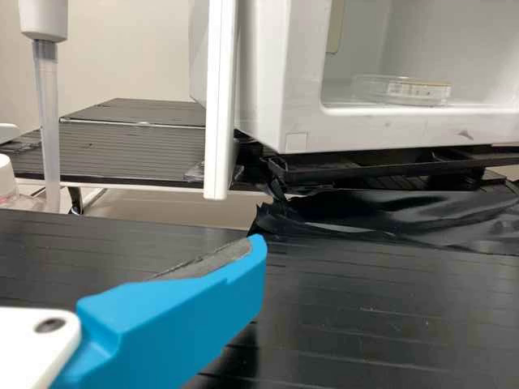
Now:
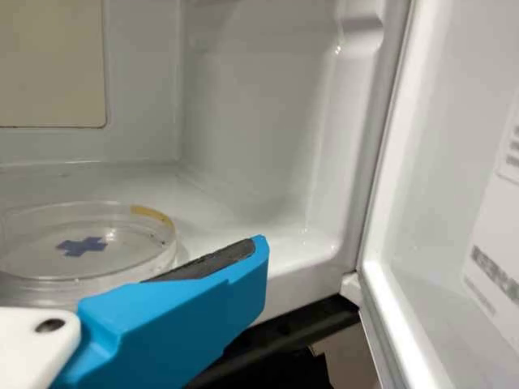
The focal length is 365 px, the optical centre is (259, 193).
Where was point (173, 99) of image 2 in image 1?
[381, 27]
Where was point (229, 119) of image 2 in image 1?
[434, 34]
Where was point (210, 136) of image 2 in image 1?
[413, 49]
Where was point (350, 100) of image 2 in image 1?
out of view
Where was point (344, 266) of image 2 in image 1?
out of view
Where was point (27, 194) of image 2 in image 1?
hidden
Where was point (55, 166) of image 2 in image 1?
hidden
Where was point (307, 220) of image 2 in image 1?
[501, 89]
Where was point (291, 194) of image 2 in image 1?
[488, 75]
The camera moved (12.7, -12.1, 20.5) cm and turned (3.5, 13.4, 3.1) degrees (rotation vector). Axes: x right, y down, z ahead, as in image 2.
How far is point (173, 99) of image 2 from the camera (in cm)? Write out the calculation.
Same point in image 1: (381, 27)
Lens distortion: small
Corrected for the turn = (381, 27) rotated by (-3.5, -13.4, -3.1) degrees = (282, 56)
Shift in x = 282 - 173 = 109 px
Pixels from centre = 282 - 259 = 23 px
Depth = (focal length · move right - pixels from centre · move ahead) / shift = (365 · 12.7 - 23 · 20.5) / 109 = (4635.5 - 471.5) / 109 = 4164 / 109 = 38.2 cm
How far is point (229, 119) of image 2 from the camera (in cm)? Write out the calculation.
Same point in image 1: (434, 34)
Lens distortion: small
Corrected for the turn = (434, 34) rotated by (-3.5, -13.4, -3.1) degrees = (328, 64)
Shift in x = 328 - 229 = 99 px
Pixels from centre = 328 - 259 = 69 px
Depth = (focal length · move right - pixels from centre · move ahead) / shift = (365 · 12.7 - 69 · 20.5) / 99 = (4635.5 - 1414.5) / 99 = 3221 / 99 = 32.5 cm
